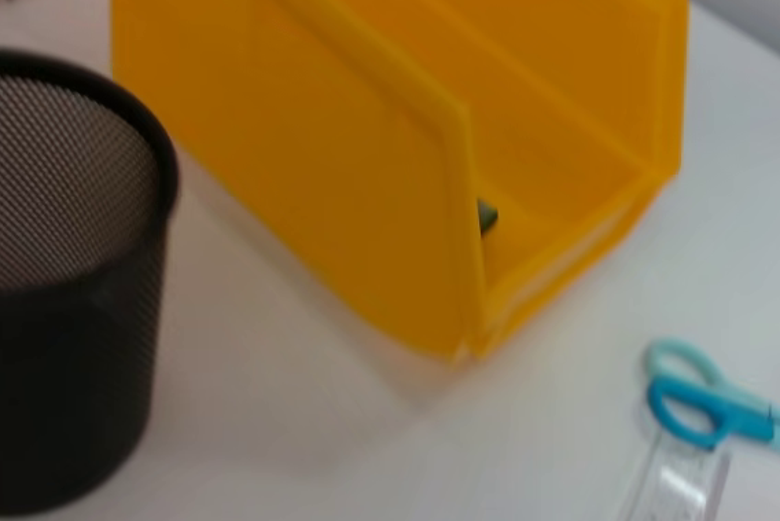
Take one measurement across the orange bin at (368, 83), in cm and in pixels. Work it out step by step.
Physical size ≈ 20.8 cm
Edge pixels: (186, 145), (680, 145)
Apparent size = 680 − 186 = 494 px
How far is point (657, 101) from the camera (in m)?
0.338
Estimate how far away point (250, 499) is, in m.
0.276
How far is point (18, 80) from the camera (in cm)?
22.9
